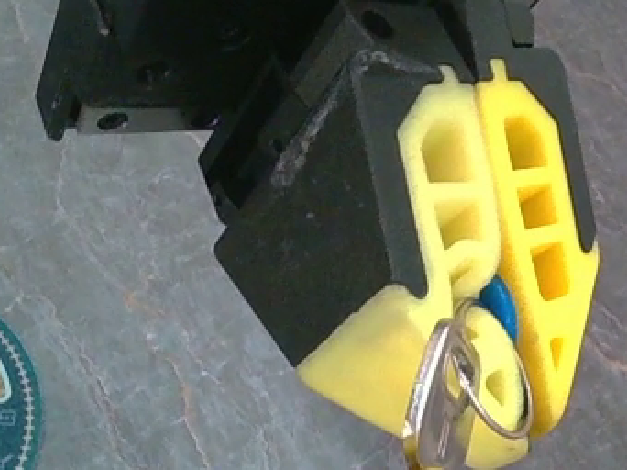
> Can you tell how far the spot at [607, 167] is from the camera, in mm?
634 mm
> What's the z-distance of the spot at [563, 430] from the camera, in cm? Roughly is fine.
47 cm
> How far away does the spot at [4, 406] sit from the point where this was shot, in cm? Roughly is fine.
40 cm
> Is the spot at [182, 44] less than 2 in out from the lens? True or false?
false
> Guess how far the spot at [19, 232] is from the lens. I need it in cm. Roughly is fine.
47 cm
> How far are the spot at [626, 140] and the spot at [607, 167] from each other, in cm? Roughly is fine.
5 cm
